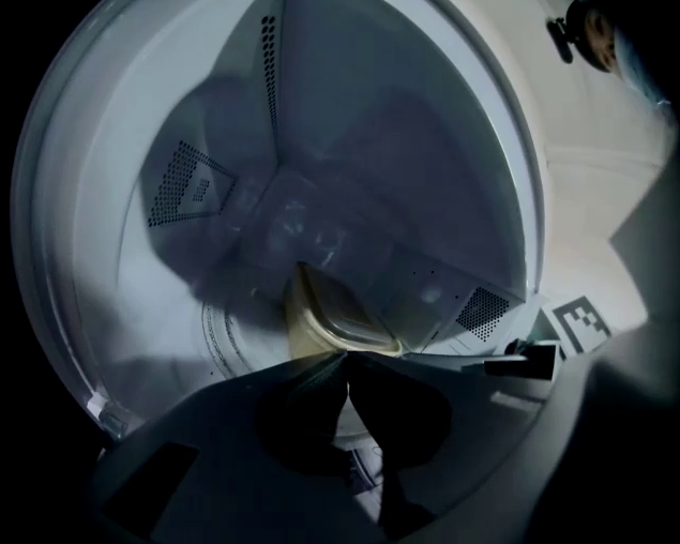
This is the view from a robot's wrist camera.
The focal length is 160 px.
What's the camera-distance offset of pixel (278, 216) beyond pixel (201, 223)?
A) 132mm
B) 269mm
A
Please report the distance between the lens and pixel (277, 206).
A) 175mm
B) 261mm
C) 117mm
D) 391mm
B
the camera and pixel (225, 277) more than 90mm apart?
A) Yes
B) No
A
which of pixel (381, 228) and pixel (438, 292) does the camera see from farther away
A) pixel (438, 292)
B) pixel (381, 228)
B
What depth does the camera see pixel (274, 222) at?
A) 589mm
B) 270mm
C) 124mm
B
